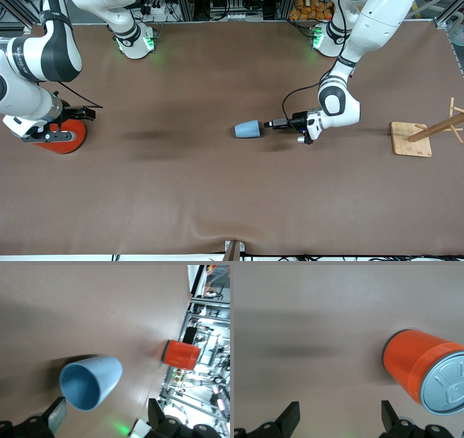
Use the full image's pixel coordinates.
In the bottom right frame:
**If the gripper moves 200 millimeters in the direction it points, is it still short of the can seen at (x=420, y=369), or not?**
no

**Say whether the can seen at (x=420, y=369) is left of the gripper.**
no

